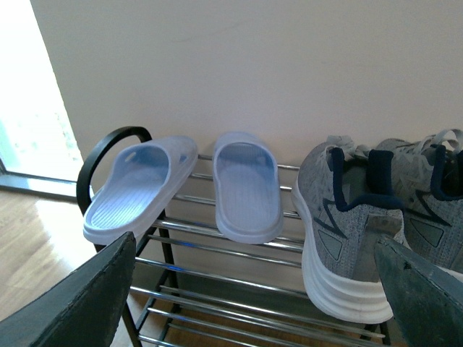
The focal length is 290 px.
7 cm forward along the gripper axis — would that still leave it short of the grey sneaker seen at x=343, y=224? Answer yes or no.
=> Yes
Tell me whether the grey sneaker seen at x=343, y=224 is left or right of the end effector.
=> The answer is right.
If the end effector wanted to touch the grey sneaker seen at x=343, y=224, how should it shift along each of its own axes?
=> Move the gripper 7.9 cm right, 7.5 cm down and 10.0 cm forward.
